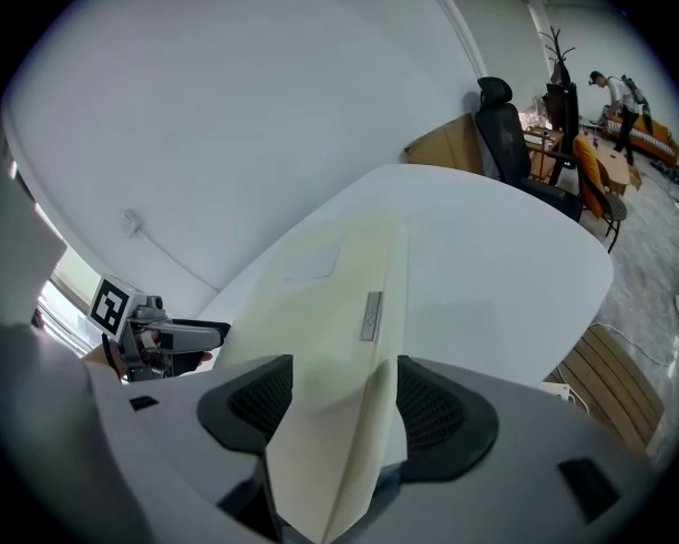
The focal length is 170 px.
Prompt: Need depth of the spot at pixel (277, 162) from the camera. Roughly is fine. Reply in plain English.
Response: About 50 centimetres.

Prompt: How far does the spot at pixel (413, 275) lie from the point of view of this shot? Roughly is fine. Reply in plain English.
Response: Roughly 19 centimetres.

Prompt: Please report the distance between the lens and the spot at pixel (261, 174). Roughly is fine. Reply in plain English.
Response: It's about 51 centimetres away.

Prompt: What depth would a depth sensor at the camera report for the spot at pixel (434, 135)? Roughly is fine. Reply in plain English.
Response: I'd say 61 centimetres.

Prompt: Give me the depth of the spot at pixel (217, 207). Roughly is fine. Reply in plain English.
Response: 51 centimetres or so.

Prompt: Verify: the spot at pixel (398, 186) has smaller depth from the camera than the spot at pixel (446, 195).
Response: No.

Prompt: distance from the spot at pixel (261, 174) to the spot at pixel (398, 186)? Roughly is fine. Reply in plain English.
Response: Approximately 46 centimetres.

